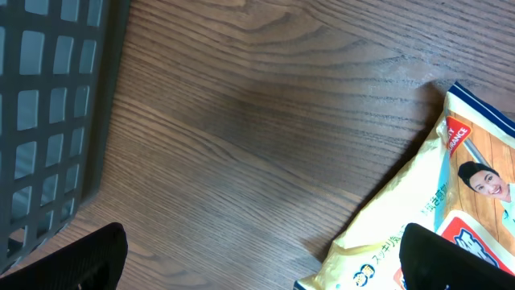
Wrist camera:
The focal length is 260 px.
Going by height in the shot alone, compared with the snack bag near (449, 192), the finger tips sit lower.
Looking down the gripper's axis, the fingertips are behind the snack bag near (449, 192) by 7.8 centimetres.
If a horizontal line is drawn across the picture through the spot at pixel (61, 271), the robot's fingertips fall above it.
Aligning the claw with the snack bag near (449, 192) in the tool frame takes 13.4 centimetres to the right and 3.7 centimetres down.
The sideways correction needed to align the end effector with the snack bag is 13.4 centimetres to the right.
